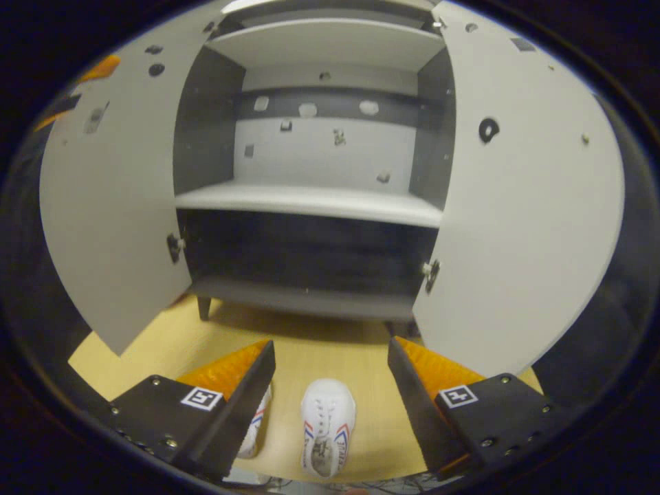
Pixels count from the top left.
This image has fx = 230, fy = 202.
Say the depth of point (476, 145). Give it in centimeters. 20.8cm
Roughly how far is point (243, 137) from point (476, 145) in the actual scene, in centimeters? 57.4cm
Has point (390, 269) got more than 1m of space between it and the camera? nope
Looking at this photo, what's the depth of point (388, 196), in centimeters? 46.6cm
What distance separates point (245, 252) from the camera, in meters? 0.560m
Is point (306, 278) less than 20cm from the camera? nope
